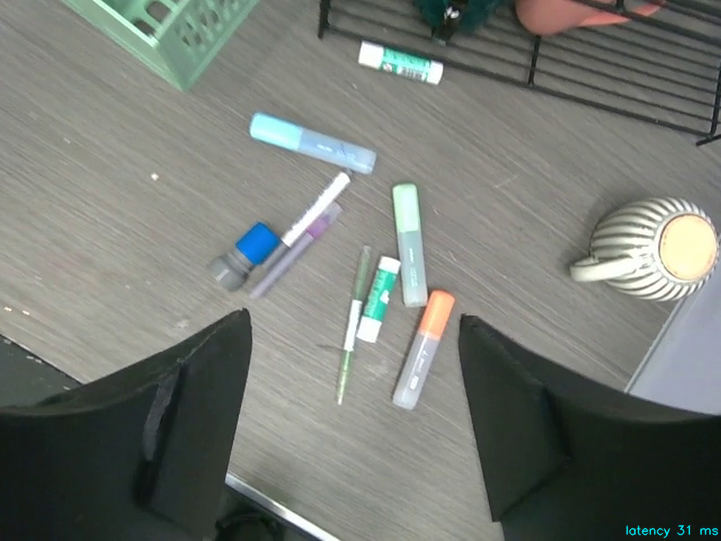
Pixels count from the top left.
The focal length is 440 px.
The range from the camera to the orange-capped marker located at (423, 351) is 42.0cm.
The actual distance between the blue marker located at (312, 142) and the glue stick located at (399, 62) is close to 11.3cm.
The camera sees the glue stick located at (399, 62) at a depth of 41.5cm.
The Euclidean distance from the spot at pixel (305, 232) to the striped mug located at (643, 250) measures 30.7cm.
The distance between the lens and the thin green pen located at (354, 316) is 42.0cm.
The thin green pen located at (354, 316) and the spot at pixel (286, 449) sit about 14.3cm from each other.
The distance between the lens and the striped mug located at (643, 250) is 39.3cm.
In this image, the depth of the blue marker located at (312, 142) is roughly 40.5cm.
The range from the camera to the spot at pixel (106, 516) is 6.6cm.
